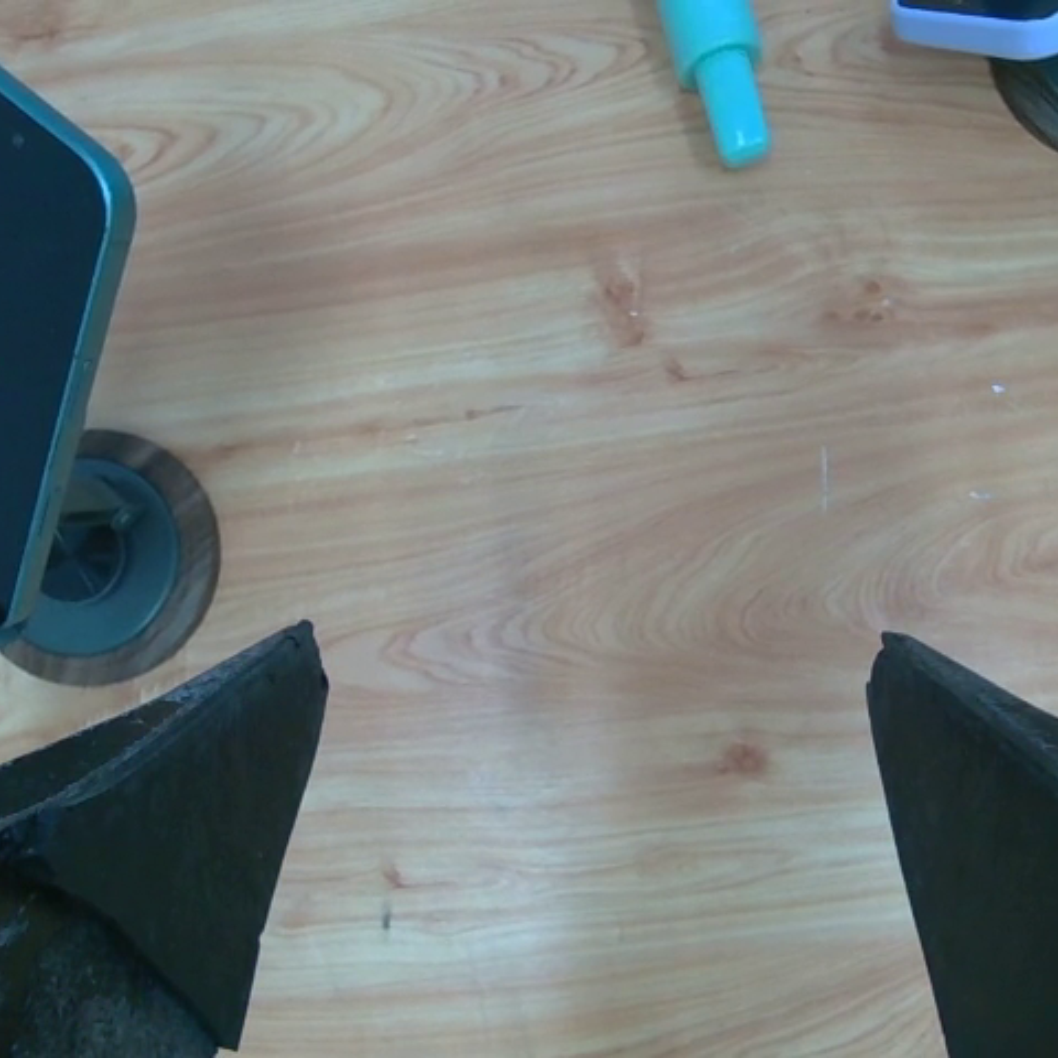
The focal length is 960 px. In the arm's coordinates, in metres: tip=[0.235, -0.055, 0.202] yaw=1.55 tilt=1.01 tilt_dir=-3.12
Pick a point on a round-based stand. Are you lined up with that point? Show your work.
Round-based stand: at (126, 580)
Spot straight below the gripper: (623, 652)
Gap right in the image ~ -0.178 m
Gap up in the image ~ 0.023 m
Image right, in the arm's axes = (cos(yaw), sin(yaw)) = (cos(1.55), sin(1.55)) = (0.021, 1.000)
Image up, in the arm's axes = (-sin(yaw), cos(yaw)) = (-1.000, 0.021)
Move = gap right * image right + gap up * image up = -0.178 * (0.021, 1.000) + 0.023 * (-1.000, 0.021) = (-0.027, -0.178) m
Target = tip + move = (0.235, -0.055) + (-0.027, -0.178) = (0.208, -0.233) m
Length of the move = sqrt((-0.027)**2 + (-0.178)**2) = 0.180 m
Lined up (within 0.02 m)? 0.180 >= 0.02, so no
